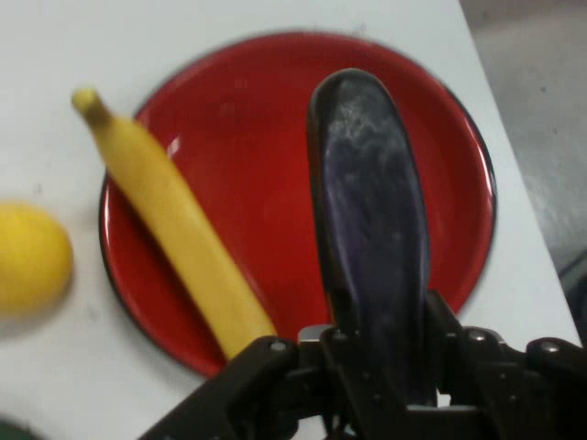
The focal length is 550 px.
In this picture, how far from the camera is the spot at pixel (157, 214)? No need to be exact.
Roughly 34cm from the viewpoint.
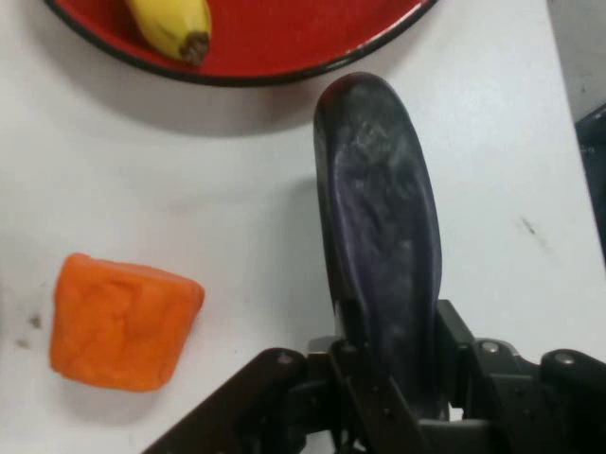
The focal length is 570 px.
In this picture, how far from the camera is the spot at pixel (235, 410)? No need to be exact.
Roughly 11cm from the viewpoint.
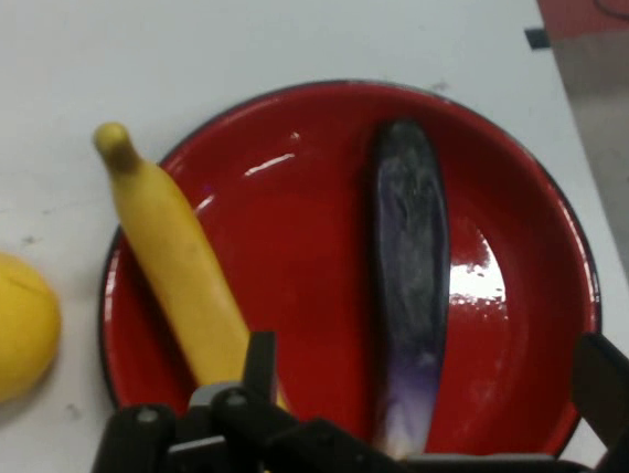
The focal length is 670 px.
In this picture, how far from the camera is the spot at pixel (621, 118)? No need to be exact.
Roughly 116cm from the viewpoint.
